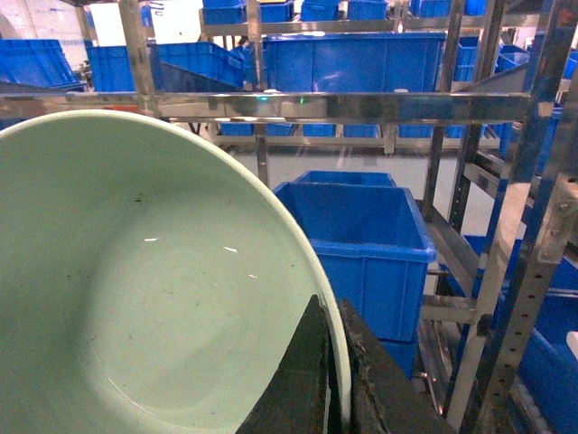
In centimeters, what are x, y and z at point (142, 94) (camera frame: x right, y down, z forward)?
(-28.1, -24.2, 66.5)

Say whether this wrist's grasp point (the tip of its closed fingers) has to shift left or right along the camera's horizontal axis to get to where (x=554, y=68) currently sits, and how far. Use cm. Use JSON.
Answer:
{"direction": "right", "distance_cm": 36.8}

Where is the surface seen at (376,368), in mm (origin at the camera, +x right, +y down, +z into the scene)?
(15, 27, 70)

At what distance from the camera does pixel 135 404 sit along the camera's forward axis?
0.13 m

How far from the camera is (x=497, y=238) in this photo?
2.169 feet

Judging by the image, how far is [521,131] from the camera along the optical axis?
0.57 metres

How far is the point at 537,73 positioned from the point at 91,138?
0.64m

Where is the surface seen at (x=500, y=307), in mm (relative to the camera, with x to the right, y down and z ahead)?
(442, 176, 784)

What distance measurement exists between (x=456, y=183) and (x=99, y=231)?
125.9 centimetres

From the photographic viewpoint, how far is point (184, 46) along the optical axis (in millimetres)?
1021

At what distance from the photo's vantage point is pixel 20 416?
0.377 feet

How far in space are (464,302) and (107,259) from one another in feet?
2.53

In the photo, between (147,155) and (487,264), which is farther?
(487,264)

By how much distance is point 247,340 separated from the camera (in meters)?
0.12

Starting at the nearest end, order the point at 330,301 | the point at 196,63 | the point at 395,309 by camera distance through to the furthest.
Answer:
1. the point at 330,301
2. the point at 395,309
3. the point at 196,63

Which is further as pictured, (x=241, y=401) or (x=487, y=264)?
(x=487, y=264)

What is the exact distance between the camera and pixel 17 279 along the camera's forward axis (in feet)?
0.39

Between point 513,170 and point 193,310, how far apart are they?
63.3cm

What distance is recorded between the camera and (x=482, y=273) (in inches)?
27.95

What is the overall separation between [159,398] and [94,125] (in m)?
0.09

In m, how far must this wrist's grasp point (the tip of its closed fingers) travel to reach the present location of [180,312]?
0.05

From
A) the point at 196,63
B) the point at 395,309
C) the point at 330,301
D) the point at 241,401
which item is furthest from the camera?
the point at 196,63

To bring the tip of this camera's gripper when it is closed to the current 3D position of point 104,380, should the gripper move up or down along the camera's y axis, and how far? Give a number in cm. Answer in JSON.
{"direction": "down", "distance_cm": 3.1}

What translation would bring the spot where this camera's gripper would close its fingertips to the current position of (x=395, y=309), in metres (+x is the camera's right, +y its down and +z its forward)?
(0.157, 0.117, 0.509)

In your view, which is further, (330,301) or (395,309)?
(395,309)

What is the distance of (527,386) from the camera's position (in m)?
0.95
